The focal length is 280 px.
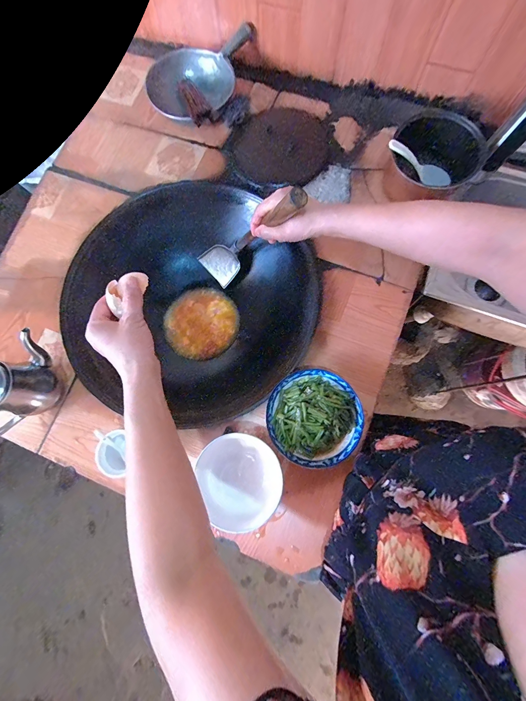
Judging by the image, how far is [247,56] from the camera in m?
0.70

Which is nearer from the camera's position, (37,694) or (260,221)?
(260,221)

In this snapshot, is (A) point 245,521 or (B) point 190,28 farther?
(B) point 190,28

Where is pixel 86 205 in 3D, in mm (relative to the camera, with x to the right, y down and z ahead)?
(-412, -340, 666)

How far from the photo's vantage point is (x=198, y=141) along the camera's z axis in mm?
701

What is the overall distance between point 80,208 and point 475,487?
2.810 feet

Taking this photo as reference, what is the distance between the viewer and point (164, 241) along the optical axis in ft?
2.28

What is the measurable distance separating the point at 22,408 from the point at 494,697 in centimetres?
69.4

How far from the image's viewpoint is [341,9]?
0.59 meters

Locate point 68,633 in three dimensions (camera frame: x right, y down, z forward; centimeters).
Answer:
(-77.6, 113.0, 113.7)

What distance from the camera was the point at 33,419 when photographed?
1.937ft

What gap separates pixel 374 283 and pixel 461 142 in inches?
12.97

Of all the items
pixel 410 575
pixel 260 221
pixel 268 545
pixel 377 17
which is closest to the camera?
pixel 410 575

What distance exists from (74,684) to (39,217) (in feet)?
5.28

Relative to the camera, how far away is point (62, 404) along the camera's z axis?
1.947 feet

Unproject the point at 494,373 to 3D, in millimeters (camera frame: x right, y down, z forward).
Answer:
(843, 85, 1037)

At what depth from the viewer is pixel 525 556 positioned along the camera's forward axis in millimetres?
160

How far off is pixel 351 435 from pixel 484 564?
1.177ft

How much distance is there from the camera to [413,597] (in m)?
0.17

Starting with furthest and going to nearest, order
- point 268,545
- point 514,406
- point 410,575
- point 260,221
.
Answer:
1. point 514,406
2. point 268,545
3. point 260,221
4. point 410,575

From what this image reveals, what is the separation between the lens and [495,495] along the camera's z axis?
7.56 inches

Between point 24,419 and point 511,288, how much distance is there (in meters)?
0.82

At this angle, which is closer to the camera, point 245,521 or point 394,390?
point 245,521
